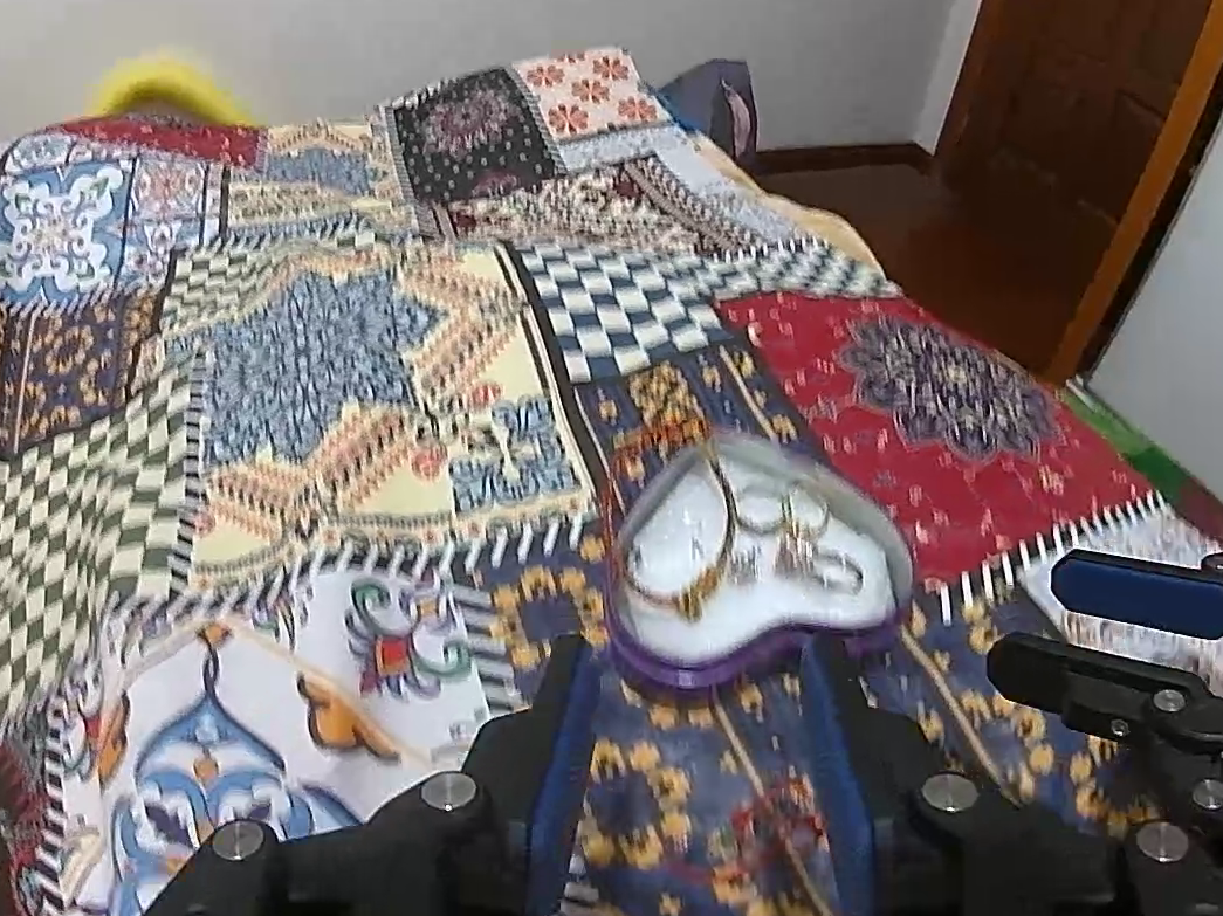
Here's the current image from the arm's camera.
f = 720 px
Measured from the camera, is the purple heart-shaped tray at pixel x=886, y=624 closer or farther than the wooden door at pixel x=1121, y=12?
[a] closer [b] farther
a
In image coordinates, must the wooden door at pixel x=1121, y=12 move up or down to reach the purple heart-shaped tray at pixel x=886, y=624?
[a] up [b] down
b
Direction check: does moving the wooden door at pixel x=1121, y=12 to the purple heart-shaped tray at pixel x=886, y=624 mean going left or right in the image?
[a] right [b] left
b
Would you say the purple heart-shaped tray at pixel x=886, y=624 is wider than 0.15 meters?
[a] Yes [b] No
b
